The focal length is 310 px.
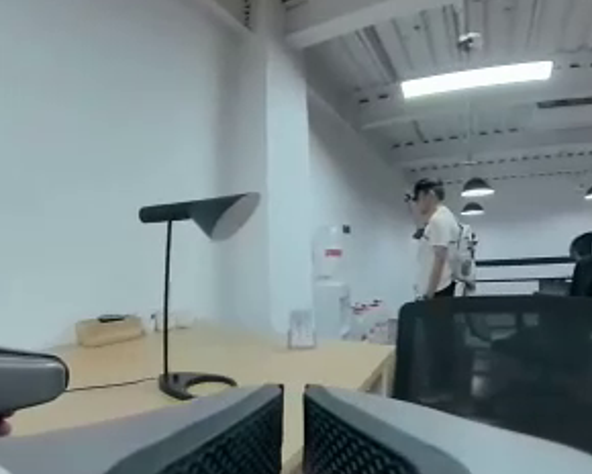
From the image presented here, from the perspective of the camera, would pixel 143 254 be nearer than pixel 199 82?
Yes

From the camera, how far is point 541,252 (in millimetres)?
3846

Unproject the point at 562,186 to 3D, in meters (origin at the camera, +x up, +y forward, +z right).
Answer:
(0.737, 3.708, 3.971)

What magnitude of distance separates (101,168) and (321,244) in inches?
68.13

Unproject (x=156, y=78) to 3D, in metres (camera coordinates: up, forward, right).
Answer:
(0.794, 1.372, -0.704)

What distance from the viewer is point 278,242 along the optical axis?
178.6cm

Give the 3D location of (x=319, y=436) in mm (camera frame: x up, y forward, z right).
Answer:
(-66, 92, 8)

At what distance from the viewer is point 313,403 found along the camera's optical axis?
95 millimetres

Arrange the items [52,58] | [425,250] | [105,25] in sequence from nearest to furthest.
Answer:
1. [52,58]
2. [105,25]
3. [425,250]

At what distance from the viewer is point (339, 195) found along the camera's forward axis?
3190mm

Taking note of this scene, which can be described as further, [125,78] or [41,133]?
[125,78]

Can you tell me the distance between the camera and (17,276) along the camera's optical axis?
0.85m

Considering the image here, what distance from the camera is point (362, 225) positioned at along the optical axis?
368.1cm

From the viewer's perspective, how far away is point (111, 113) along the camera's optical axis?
1.18 meters

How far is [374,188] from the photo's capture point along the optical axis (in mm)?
4171

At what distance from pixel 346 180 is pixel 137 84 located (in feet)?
8.04

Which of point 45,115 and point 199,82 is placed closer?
point 45,115

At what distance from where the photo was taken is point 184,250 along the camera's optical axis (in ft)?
5.03

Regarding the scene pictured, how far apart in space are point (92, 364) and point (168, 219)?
538 millimetres

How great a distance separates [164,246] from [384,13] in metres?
1.94

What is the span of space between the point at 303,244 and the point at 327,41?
187.7cm

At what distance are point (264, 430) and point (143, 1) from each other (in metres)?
1.90

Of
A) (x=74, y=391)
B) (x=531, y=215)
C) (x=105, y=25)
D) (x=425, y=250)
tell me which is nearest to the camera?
(x=74, y=391)
